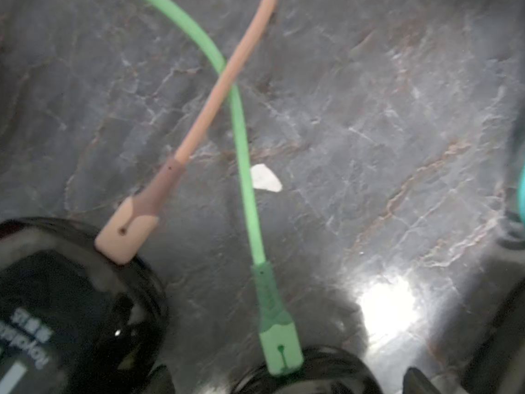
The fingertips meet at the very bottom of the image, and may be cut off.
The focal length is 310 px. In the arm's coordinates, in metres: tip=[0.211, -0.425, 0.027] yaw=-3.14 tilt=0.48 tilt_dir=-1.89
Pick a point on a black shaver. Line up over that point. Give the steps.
Black shaver: at (9, 334)
Where the gripper would land: (291, 385)
Offset right in the image ≈ -0.068 m
Offset up in the image ≈ 0.024 m
Image right, in the arm's axes = (cos(yaw), sin(yaw)) = (cos(-3.14), sin(-3.14)) = (-1.000, -0.002)
Image up, in the arm's axes = (-sin(yaw), cos(yaw)) = (0.002, -1.000)
Move = offset right × image right + offset up × image up = -0.068 × (-1.000, -0.002) + 0.024 × (0.002, -1.000) = (0.068, -0.024) m
Target = tip + move = (0.211, -0.425) + (0.068, -0.024) = (0.279, -0.449) m
Length of the move = √(0.068² + (-0.024)²) = 0.072 m
Already lined up (within 0.02 m)? 0.072 ≥ 0.02, so no
